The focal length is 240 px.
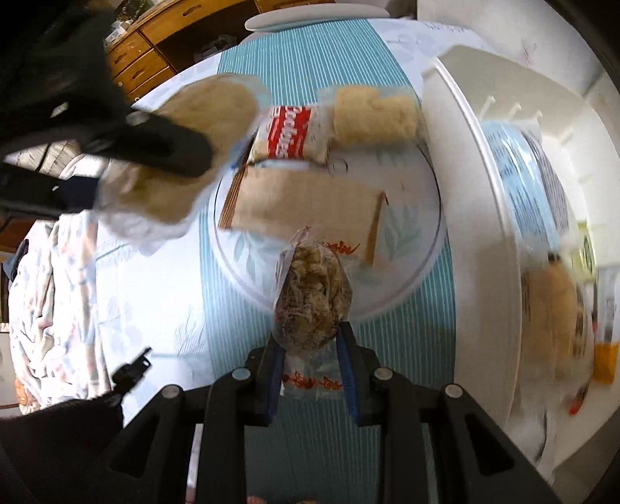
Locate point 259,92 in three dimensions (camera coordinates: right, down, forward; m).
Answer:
(-0.023, -0.078, 0.083)

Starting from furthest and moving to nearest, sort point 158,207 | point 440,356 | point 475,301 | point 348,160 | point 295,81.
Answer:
1. point 295,81
2. point 348,160
3. point 440,356
4. point 475,301
5. point 158,207

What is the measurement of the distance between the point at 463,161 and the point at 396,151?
8.2 centimetres

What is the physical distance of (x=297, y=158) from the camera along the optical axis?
17.9 centimetres

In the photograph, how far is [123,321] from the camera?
209mm

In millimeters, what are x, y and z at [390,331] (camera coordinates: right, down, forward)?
(58, 47, 162)

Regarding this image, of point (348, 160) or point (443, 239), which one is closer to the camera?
point (443, 239)

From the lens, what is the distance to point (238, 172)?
0.605 ft

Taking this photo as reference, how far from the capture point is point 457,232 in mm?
133

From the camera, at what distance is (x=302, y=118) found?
0.574 ft

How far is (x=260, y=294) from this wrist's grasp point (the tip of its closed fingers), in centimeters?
6.8

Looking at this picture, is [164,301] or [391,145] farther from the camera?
[164,301]

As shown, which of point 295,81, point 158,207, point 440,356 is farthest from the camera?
point 295,81

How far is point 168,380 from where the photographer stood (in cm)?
19.1

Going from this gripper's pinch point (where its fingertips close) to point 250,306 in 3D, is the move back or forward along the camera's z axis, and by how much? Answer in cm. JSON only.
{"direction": "forward", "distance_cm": 5.3}

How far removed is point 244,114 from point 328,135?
0.335ft

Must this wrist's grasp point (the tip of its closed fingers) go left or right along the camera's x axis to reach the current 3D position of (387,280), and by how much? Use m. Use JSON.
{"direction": "right", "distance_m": 0.054}

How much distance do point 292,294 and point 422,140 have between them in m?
0.158

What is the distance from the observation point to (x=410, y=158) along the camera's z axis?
6.70 inches

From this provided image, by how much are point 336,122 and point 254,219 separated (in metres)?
0.100

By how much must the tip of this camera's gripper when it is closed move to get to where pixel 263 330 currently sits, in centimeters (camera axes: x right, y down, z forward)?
(-3.8, 1.4, 4.9)

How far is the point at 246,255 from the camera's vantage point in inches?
7.36

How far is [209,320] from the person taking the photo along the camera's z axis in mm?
188

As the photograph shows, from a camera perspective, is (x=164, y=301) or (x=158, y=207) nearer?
(x=158, y=207)

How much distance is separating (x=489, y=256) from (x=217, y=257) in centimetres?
19.5

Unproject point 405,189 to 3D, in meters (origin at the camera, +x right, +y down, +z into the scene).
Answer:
(0.074, -0.061, 0.169)

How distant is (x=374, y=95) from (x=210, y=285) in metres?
0.212
